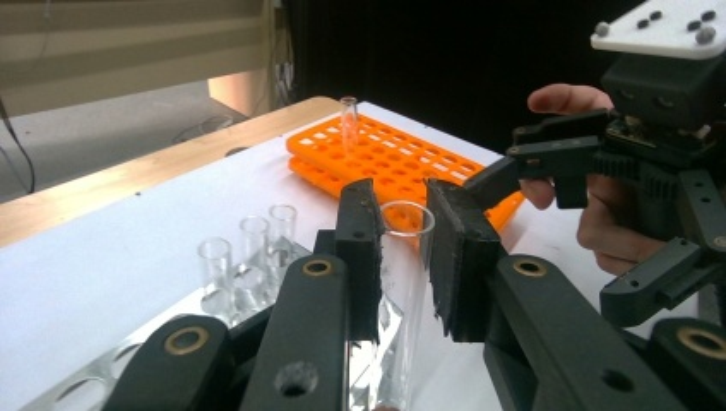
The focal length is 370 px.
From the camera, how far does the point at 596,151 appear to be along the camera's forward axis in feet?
0.660

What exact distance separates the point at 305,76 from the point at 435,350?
4.413 ft

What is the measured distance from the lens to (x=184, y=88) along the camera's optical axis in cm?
230.9

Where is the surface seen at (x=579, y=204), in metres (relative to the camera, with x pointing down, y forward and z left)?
(-0.001, 0.227, -0.133)

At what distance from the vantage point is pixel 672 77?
0.515 ft

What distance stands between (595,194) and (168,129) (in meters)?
2.031

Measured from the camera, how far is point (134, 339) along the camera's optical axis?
0.257 metres

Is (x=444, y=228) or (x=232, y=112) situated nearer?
(x=444, y=228)

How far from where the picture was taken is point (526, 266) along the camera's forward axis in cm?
7.3

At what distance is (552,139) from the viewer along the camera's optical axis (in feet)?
0.757

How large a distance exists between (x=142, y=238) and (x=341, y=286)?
33.4 centimetres

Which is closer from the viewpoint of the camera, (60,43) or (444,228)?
(444,228)

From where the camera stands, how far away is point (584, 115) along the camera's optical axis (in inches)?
8.71

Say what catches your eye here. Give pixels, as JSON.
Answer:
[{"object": "clear glass test tube", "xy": [403, 257]}]

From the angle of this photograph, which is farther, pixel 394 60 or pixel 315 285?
pixel 394 60

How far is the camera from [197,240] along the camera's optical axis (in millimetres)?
343

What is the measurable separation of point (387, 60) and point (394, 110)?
173 millimetres

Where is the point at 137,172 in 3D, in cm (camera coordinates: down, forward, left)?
(-4.1, 45.1, 27.5)
